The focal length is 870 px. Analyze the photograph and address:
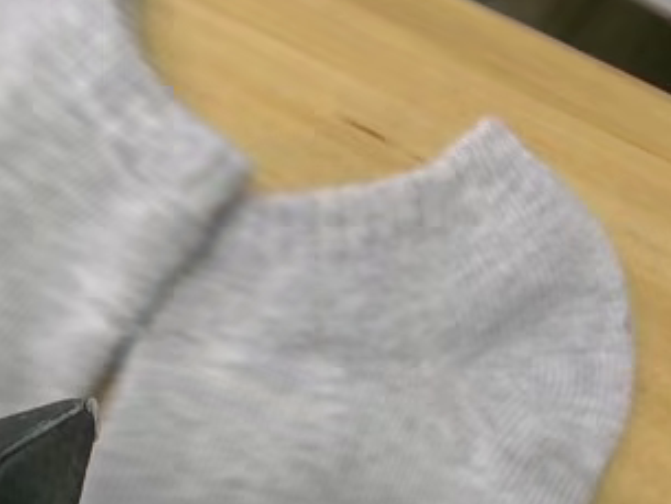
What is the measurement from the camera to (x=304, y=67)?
7.46 inches

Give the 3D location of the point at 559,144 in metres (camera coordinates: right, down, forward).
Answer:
(0.049, -0.023, 0.190)

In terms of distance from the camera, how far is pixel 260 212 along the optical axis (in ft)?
0.531

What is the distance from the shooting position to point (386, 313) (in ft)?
0.521

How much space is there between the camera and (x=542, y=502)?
147mm

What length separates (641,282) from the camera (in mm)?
177

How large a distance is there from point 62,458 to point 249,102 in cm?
10.6

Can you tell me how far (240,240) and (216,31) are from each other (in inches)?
2.17

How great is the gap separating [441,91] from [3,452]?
0.139m

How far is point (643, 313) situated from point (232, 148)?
8.8 cm

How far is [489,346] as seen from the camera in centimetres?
16.1

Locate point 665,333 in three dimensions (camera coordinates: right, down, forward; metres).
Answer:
(0.066, 0.017, 0.172)

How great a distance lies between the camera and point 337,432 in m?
0.146

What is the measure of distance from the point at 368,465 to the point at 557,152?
0.276 ft

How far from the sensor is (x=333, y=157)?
0.589 feet

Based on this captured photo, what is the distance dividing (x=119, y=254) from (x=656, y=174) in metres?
0.117

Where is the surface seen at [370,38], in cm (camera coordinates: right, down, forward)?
(0.8, -4.7, 19.7)

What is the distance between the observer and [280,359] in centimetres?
15.1
